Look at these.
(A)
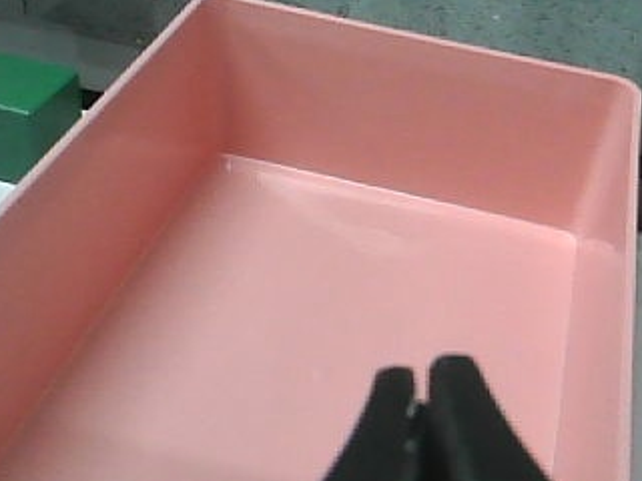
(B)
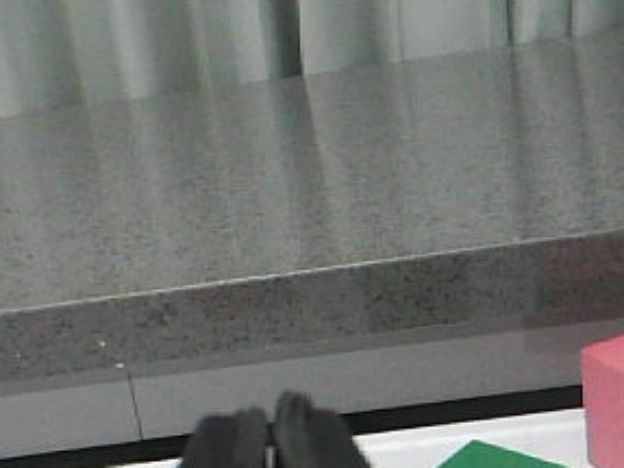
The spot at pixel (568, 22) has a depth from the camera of 116.7 cm.
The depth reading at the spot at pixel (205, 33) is 118.5 cm.
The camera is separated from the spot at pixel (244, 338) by 55.4 cm.
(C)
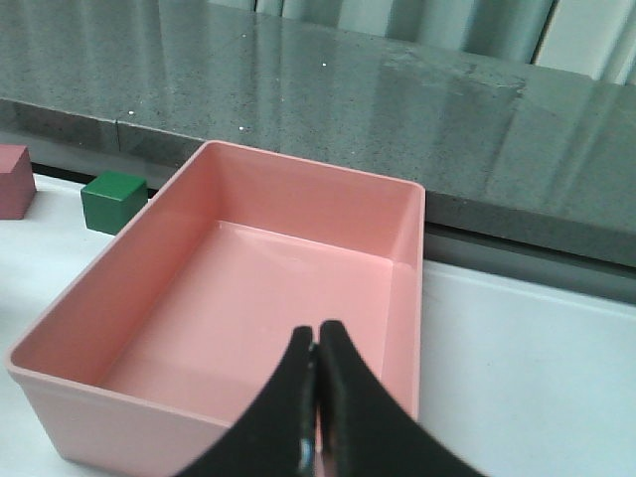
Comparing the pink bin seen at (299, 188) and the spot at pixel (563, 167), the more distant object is the spot at pixel (563, 167).
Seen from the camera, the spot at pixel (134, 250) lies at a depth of 40.3 cm.
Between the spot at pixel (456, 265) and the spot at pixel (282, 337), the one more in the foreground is the spot at pixel (282, 337).
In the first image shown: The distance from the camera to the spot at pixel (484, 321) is 49.5 cm.
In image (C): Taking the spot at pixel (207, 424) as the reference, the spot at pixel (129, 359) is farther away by 13.7 cm.
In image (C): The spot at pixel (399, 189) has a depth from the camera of 51.6 cm.
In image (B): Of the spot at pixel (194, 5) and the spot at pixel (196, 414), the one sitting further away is the spot at pixel (194, 5).
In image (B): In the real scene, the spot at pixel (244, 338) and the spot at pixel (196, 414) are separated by 5.7 cm, point to point.
